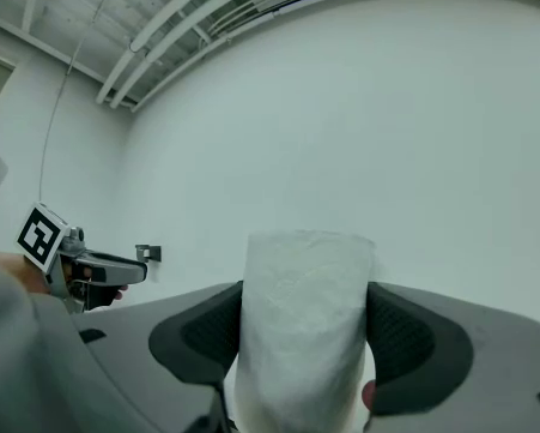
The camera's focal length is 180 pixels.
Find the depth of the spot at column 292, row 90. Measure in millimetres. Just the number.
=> 737
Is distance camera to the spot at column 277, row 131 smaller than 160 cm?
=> yes
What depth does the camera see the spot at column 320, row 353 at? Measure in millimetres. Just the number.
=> 74
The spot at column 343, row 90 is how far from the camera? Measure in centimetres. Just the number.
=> 60.2
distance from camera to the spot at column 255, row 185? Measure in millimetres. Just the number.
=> 781
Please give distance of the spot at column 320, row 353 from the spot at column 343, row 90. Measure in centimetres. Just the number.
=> 83.8
